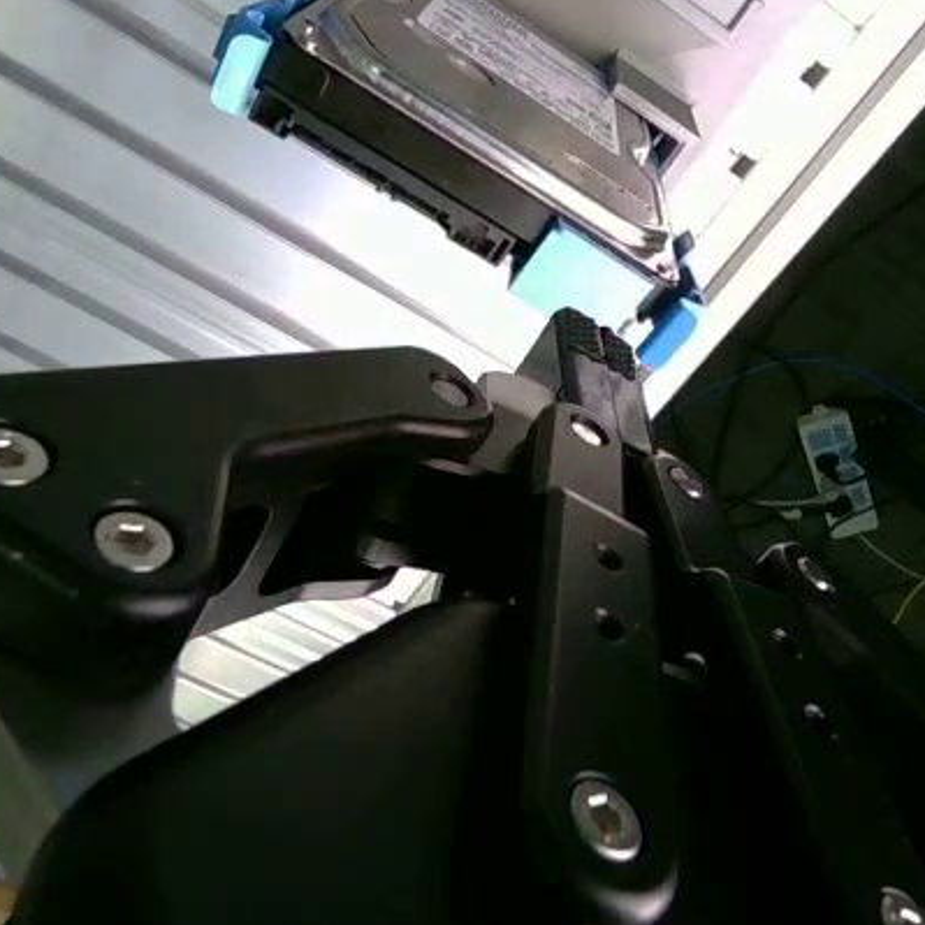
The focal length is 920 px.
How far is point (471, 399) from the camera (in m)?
0.117
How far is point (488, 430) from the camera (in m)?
0.116
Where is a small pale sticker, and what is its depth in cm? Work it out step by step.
Pixel: (460, 15)
Edge pixels: (435, 0), (616, 122)
Size in the image = sqrt((616 - 435)**2 + (122 - 0)**2) = 218 px
True size ~ 6.0 cm
Distance from the camera = focal length * true size / size in the image = 920 * 6.0 / 218 = 25.3 cm
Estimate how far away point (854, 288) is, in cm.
122.6
